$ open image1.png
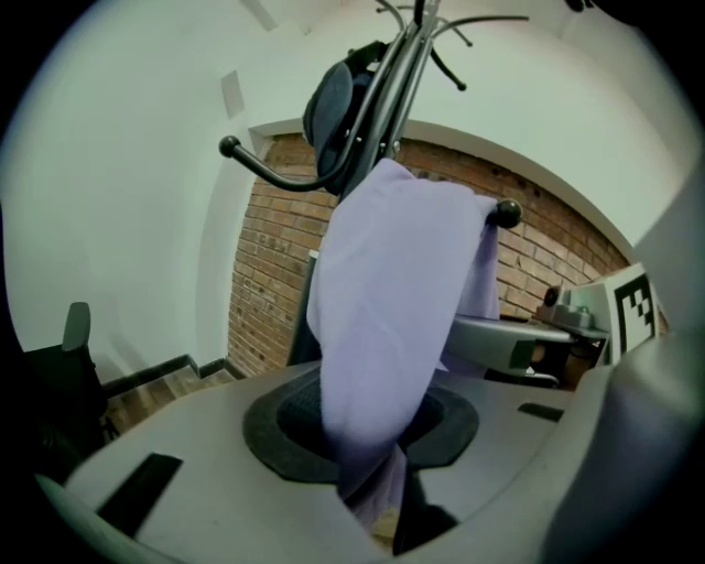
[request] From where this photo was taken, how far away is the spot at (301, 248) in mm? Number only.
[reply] 649
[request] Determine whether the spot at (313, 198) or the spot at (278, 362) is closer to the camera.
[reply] spot at (313, 198)
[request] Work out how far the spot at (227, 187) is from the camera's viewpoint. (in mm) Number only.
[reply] 604
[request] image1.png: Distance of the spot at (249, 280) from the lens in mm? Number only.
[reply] 747
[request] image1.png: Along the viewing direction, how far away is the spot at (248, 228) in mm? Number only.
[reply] 730
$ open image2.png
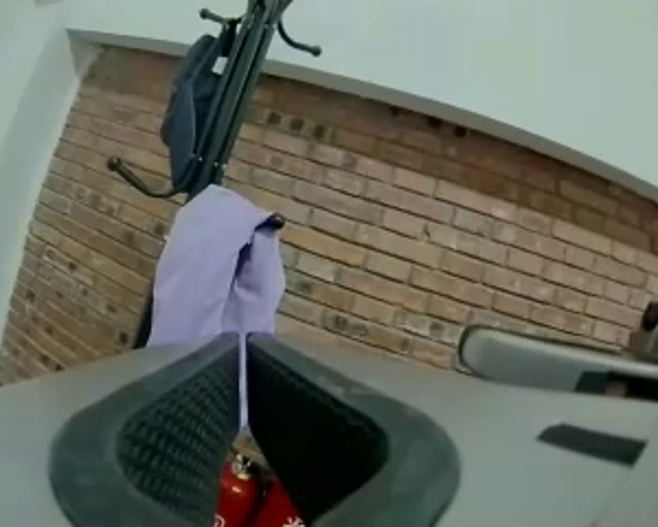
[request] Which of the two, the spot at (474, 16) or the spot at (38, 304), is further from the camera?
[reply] spot at (38, 304)
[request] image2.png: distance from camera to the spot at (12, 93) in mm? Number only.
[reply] 604
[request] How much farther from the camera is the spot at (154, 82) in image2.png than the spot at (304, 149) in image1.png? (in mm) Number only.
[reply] 196
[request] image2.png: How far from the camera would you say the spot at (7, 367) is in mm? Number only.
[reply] 873
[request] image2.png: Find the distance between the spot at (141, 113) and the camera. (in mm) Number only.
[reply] 821
